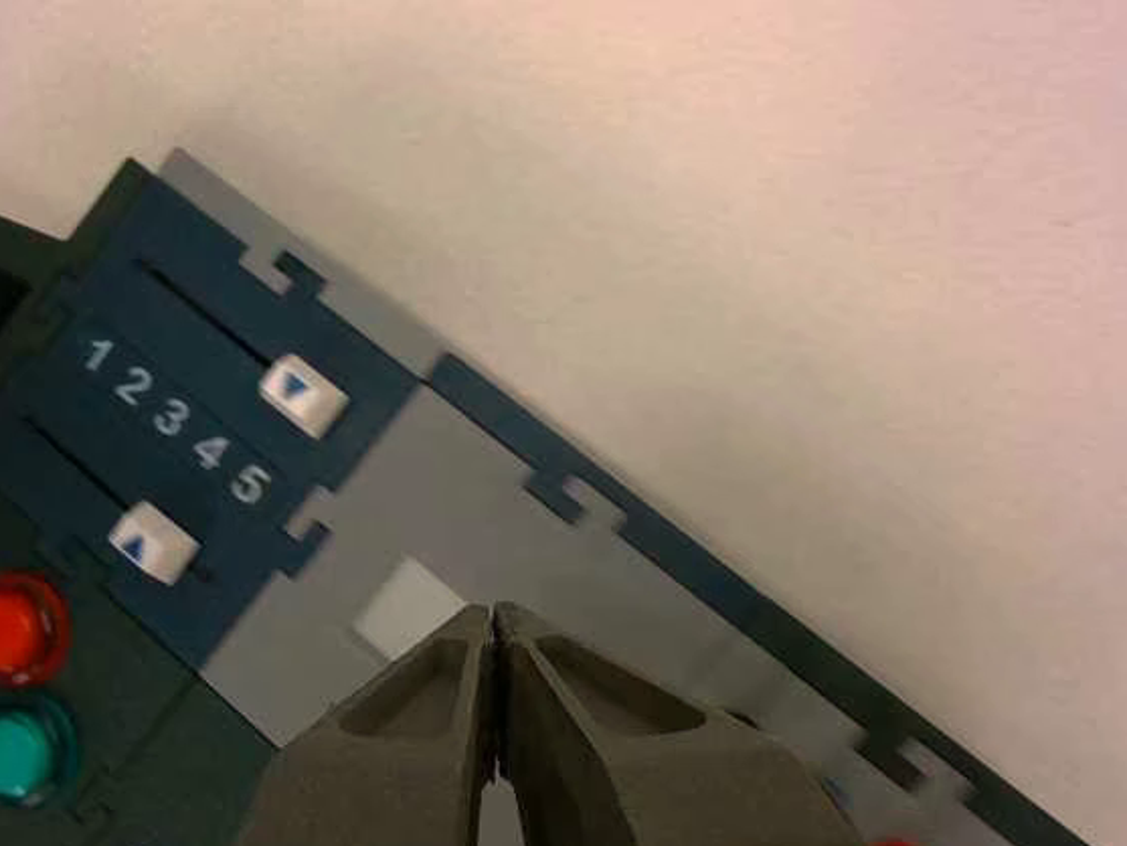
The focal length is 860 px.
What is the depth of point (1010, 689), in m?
0.27
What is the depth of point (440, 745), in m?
0.09
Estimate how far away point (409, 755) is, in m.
0.08
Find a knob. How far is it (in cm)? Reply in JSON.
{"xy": [304, 393], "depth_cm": 21.5}
